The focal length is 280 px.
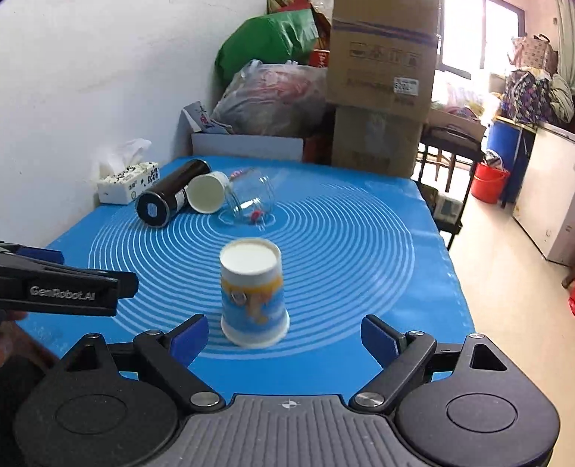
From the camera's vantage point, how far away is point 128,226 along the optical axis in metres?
0.436

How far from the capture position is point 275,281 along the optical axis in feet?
0.745

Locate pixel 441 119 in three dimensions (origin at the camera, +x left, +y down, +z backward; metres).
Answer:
(-0.448, -0.345, -0.681)

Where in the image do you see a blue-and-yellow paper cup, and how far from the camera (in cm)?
(253, 296), 22.3 cm

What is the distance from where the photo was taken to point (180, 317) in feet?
0.901

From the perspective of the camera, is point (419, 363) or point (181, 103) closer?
point (419, 363)

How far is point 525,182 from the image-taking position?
159.3 centimetres

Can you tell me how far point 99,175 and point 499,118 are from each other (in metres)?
2.703

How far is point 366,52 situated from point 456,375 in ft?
2.255

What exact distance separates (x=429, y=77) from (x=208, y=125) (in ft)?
1.986

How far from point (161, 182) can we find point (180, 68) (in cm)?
49.8

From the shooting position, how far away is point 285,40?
0.760 m

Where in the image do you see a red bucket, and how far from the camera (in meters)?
(490, 182), 1.808 meters

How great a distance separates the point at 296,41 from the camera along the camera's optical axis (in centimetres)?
83.2

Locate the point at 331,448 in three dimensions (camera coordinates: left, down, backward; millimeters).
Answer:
(-8, 40, -40)

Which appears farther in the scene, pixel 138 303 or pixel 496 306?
pixel 496 306

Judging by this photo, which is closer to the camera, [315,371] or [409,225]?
[315,371]

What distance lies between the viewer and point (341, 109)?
0.713m

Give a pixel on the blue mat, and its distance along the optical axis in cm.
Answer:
(346, 253), 38.8 cm

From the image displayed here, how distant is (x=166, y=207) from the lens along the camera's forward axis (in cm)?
41.1
